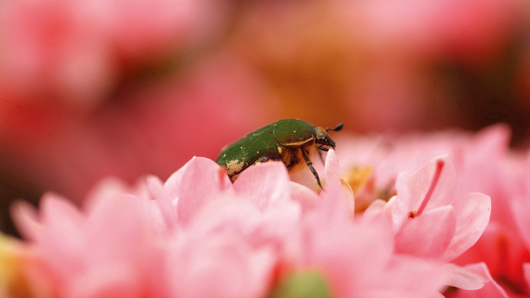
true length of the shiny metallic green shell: 1.2 cm.
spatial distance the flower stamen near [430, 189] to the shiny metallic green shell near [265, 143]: 2.0 cm.
